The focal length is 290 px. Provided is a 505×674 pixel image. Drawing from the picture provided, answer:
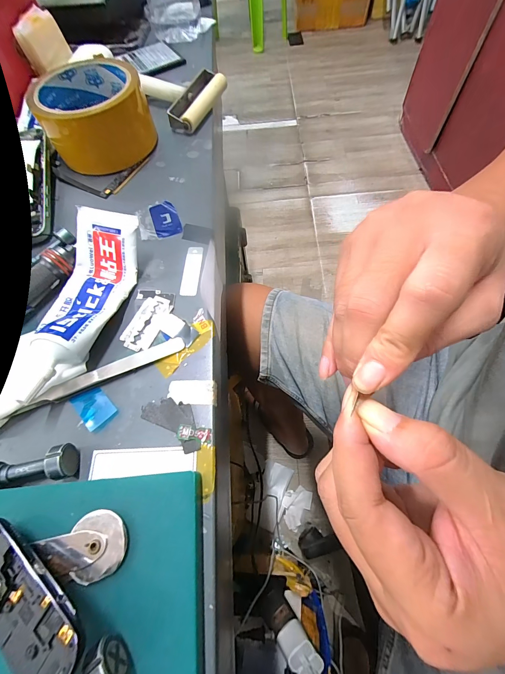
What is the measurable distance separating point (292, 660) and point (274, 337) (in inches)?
19.55

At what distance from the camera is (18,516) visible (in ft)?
0.466

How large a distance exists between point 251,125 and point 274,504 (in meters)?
1.700

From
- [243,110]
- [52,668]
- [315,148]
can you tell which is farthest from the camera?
[243,110]

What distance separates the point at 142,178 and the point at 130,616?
0.308m

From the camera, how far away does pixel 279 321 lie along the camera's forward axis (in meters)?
0.442

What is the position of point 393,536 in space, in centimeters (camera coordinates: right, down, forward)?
(5.4, 7.7, 11.3)

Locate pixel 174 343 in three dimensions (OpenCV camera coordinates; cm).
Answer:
(-5.2, 0.4, 19.6)

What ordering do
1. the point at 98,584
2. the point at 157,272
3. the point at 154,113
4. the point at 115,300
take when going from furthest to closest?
the point at 154,113, the point at 157,272, the point at 115,300, the point at 98,584

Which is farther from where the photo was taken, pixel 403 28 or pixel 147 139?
pixel 403 28

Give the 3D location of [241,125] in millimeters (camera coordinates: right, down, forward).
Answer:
(-57, -1102, 1532)

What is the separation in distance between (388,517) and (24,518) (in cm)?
16.7

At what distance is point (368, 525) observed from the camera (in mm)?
117

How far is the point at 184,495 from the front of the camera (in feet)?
0.470

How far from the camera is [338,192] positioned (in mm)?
1254

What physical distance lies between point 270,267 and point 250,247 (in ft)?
0.393

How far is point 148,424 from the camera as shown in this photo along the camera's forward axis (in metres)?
0.175

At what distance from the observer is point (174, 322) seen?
0.203m

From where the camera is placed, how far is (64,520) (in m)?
0.139

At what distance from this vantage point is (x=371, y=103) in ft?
6.653

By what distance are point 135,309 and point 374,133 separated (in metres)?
1.654

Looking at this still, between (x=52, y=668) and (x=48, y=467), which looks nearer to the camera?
(x=52, y=668)
